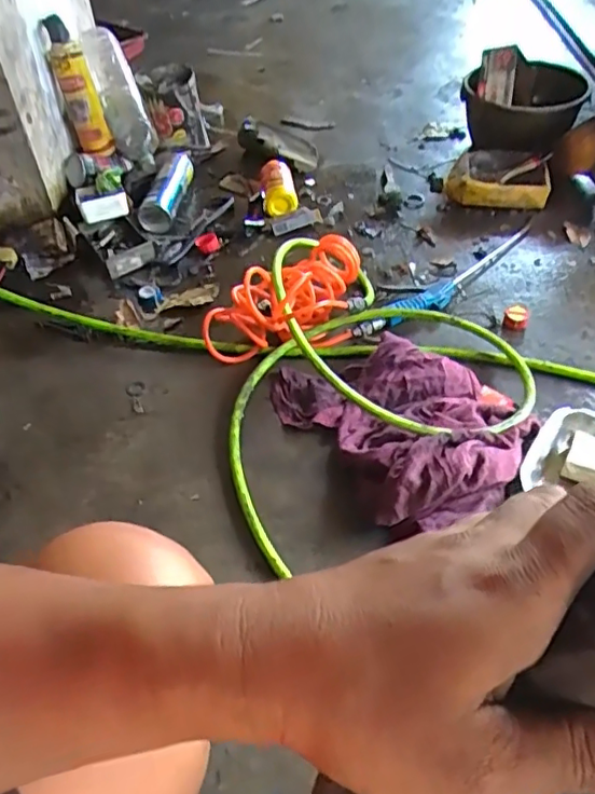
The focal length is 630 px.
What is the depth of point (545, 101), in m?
1.31
